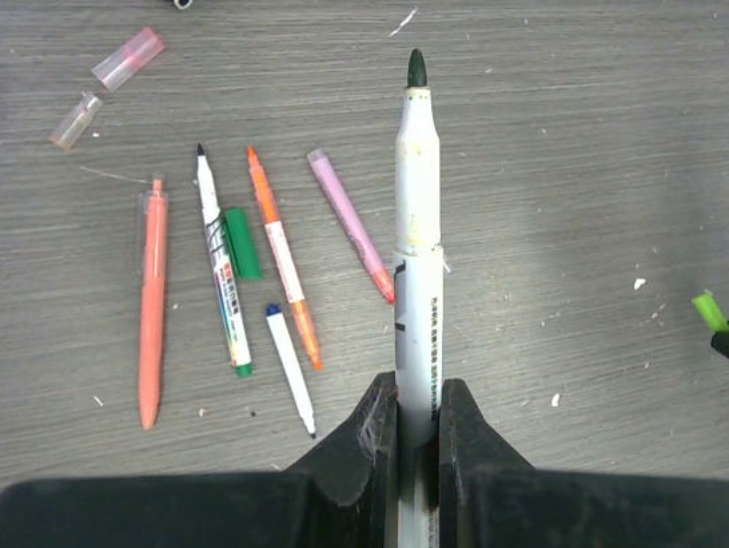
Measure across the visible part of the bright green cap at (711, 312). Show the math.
True size ≈ 2.9 cm
Opposite edges: (700, 295), (723, 330)
Size in pixels = √((723 - 700)² + (330 - 295)²) = 42 px
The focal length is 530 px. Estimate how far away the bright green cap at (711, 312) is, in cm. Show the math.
Distance = focal length × true size / size in pixels = 530 × 2.9 / 42 = 36.6 cm
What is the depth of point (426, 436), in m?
0.12
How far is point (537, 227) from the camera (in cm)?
35.9
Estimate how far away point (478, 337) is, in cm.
35.6
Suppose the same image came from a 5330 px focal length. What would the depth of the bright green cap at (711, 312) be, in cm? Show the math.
Distance = focal length × true size / size in pixels = 5330 × 2.9 / 42 = 368.0 cm
